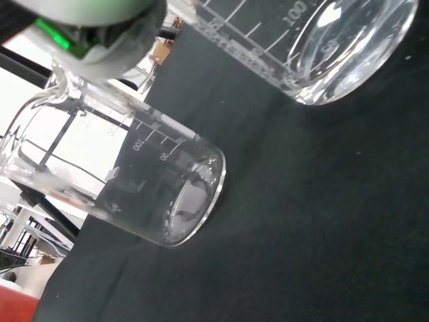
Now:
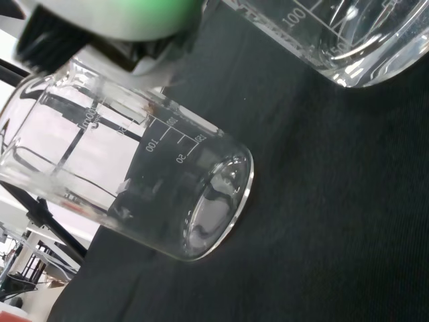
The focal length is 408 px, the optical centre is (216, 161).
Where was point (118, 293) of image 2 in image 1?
[107, 271]
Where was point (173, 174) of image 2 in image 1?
[156, 172]
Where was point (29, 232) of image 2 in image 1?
[19, 208]
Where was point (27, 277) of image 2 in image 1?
[18, 251]
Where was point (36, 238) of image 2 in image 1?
[27, 214]
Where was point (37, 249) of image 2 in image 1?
[28, 225]
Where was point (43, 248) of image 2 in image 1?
[33, 223]
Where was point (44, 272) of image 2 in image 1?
[35, 247]
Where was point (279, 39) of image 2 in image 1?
[247, 63]
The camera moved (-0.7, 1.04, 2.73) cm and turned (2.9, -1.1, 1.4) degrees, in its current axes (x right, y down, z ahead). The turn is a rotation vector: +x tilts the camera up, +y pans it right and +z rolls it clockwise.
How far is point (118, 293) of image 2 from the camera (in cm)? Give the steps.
Same point in image 1: (107, 271)
Lens distortion: small
Corrected for the turn = (107, 271) rotated by (-2.9, 1.1, -1.4) degrees = (117, 295)
Parallax in y = 295 - 293 = 2 px, too small to triangulate
Depth by eye ≈ 26.8 cm
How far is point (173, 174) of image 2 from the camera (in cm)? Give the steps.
Same point in image 1: (156, 172)
Lens distortion: small
Corrected for the turn = (156, 172) rotated by (-2.9, 1.1, -1.4) degrees = (164, 194)
Parallax in y = 194 - 174 = 20 px
Pixels from centre = 194 - 161 = 33 px
Depth = (focal length · move down - pixels from centre · move ahead) / parallax = (408 · 1.04 - 33 · 2.73) / 20 = (424.32 - 90.09) / 20 = 334.23 / 20 = 16.7 cm
